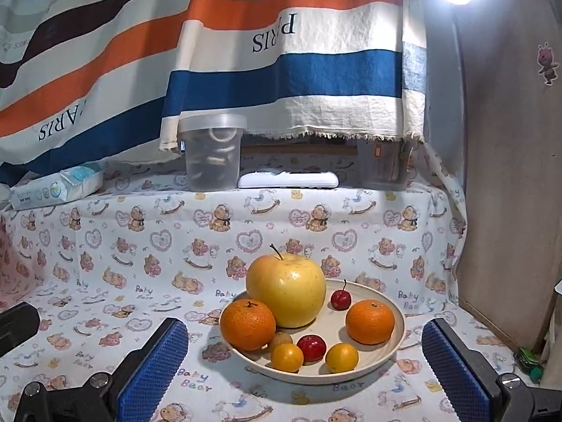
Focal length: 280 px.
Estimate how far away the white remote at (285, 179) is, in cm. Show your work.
Actual span ≈ 14.0 cm
Endpoints: (239, 179), (338, 180)
Span in pixels = √((338 - 239)² + (180 - 179)²) = 99 px
Distance from the camera = focal length · actual span / span in pixels = 280 · 14.0 / 99 = 39.6 cm
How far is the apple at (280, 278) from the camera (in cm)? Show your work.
Actual span ≈ 8.7 cm
Endpoints: (259, 257), (317, 314)
Span in pixels = √((317 - 259)² + (314 - 257)²) = 81 px
Distance from the camera = focal length · actual span / span in pixels = 280 · 8.7 / 81 = 30.1 cm
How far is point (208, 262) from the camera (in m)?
0.379
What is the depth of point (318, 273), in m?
0.299
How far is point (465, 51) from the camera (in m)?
0.315
